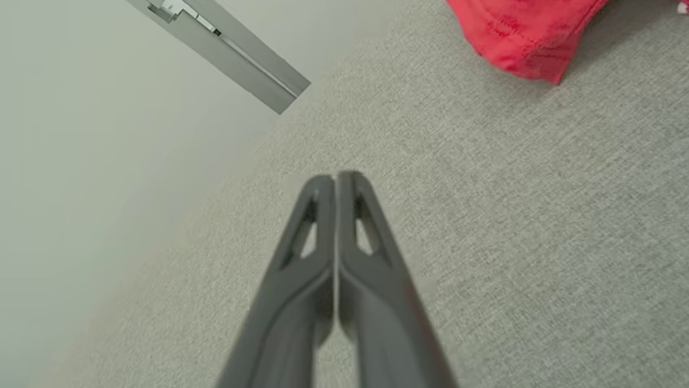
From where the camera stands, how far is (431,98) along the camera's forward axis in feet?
1.00

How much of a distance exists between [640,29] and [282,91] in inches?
24.58

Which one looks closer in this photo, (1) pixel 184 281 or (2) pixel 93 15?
(1) pixel 184 281

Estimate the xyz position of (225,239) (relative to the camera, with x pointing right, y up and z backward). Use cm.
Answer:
(-9.1, -3.5, -40.5)

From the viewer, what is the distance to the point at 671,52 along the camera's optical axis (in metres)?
0.21

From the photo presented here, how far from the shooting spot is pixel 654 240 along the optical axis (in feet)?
0.59

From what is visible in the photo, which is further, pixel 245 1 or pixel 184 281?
pixel 245 1

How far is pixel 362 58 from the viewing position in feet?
1.37

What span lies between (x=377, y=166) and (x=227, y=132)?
1.863ft

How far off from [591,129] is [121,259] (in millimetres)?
910

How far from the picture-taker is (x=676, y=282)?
0.561 ft

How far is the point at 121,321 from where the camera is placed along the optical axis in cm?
48.1

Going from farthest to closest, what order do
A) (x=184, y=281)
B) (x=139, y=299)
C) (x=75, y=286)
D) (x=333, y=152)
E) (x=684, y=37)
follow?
(x=75, y=286)
(x=139, y=299)
(x=184, y=281)
(x=333, y=152)
(x=684, y=37)

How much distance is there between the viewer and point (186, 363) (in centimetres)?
34.9

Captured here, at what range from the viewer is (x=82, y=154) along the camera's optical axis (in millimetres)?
817

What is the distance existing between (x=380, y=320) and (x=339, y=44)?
727 mm

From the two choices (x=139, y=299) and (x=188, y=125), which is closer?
(x=139, y=299)

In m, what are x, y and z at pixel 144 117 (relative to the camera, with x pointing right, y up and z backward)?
(-0.310, 0.118, -0.796)

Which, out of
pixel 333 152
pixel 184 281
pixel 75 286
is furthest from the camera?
pixel 75 286

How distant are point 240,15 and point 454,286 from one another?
0.60 m

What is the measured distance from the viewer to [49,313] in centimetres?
102.0

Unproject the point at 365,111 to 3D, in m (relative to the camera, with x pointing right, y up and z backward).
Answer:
(0.014, 0.056, -0.354)
